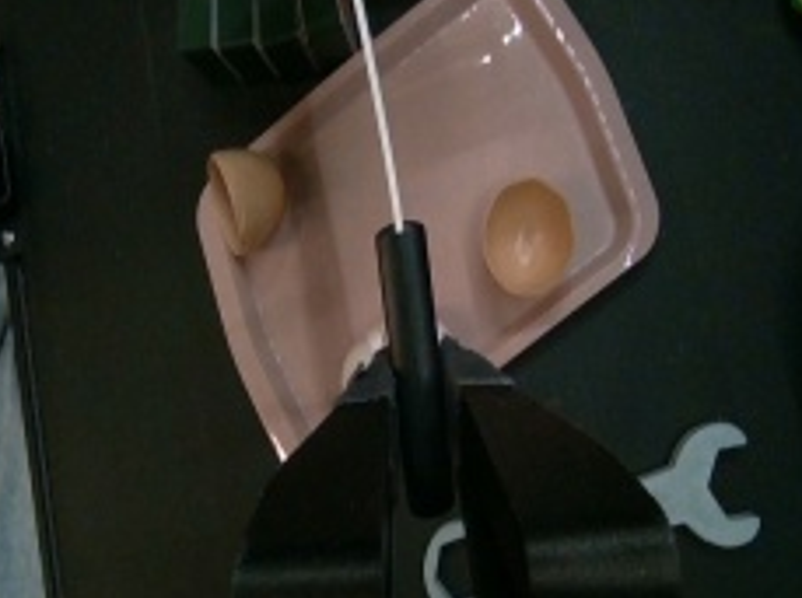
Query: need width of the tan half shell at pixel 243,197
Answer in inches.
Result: 1.6 inches
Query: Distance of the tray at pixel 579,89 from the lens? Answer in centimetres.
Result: 28.1 centimetres
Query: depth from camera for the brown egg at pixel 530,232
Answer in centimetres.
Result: 25.8 centimetres
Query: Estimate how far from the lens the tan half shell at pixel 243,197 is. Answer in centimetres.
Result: 27.5 centimetres
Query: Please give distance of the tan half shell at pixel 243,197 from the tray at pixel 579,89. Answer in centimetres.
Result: 17.6 centimetres
